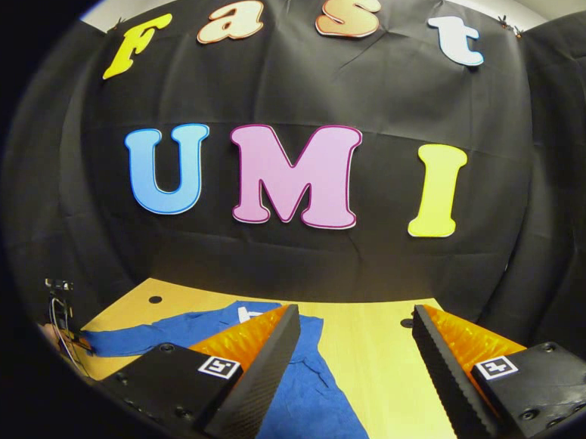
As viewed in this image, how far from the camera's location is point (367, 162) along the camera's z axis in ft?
2.065

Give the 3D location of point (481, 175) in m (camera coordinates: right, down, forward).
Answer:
(0.601, -0.159, 0.598)

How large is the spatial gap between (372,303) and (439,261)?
28.4 centimetres

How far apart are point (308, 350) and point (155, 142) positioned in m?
0.837

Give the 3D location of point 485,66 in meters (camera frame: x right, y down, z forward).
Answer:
(0.667, -0.661, 0.505)

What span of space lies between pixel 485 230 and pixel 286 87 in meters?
0.842

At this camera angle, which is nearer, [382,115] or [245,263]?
[382,115]

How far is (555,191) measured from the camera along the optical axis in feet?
1.503

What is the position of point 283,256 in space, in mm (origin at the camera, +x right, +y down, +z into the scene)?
(-33, 129, 743)

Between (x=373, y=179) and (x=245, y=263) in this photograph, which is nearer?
(x=373, y=179)

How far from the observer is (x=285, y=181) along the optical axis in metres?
0.669

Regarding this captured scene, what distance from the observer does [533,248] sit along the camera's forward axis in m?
0.536

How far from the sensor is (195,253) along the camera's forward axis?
791 millimetres

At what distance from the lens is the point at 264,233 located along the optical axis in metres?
0.727

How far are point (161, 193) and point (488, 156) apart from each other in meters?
1.109

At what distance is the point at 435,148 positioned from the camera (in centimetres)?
59.4

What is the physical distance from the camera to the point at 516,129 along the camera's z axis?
541 millimetres

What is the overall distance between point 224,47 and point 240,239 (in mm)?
727

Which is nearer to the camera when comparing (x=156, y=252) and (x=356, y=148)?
(x=356, y=148)

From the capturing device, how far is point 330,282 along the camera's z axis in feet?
2.469

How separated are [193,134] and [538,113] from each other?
1.280m
